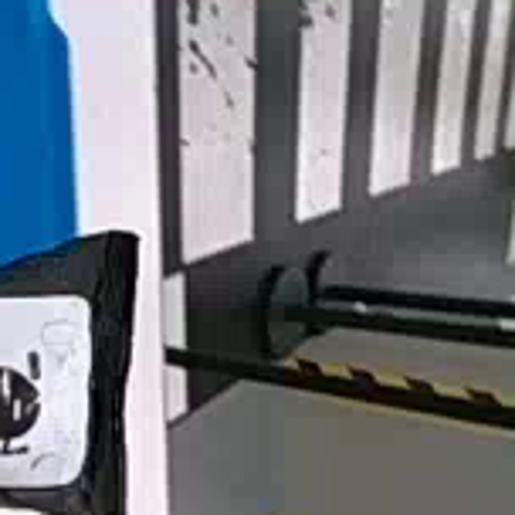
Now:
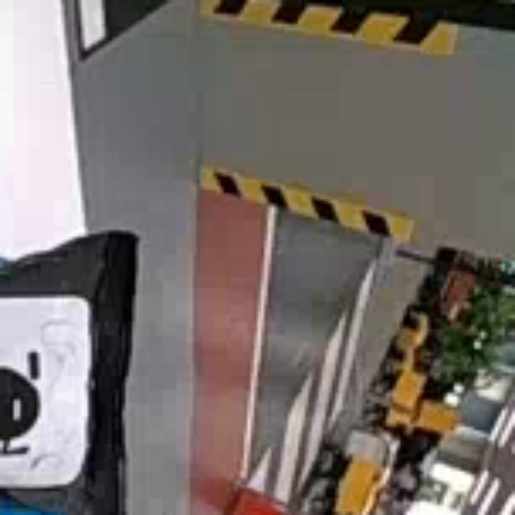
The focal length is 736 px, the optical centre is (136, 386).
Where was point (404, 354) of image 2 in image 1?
out of view
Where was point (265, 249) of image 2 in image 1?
out of view
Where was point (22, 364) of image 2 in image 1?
moved
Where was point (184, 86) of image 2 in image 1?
[257, 447]
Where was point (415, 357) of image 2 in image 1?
out of view
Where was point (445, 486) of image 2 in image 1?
out of view
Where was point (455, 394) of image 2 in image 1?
out of view
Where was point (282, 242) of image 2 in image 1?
out of view
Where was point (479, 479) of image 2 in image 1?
out of view
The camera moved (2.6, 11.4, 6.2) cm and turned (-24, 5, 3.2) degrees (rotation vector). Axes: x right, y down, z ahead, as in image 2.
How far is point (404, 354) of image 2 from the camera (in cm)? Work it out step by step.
In image 1: out of view, so can't triangulate
Depth ≈ 1003.4 cm
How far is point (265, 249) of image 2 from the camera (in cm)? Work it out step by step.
In image 1: out of view, so can't triangulate
Depth ≈ 387.1 cm
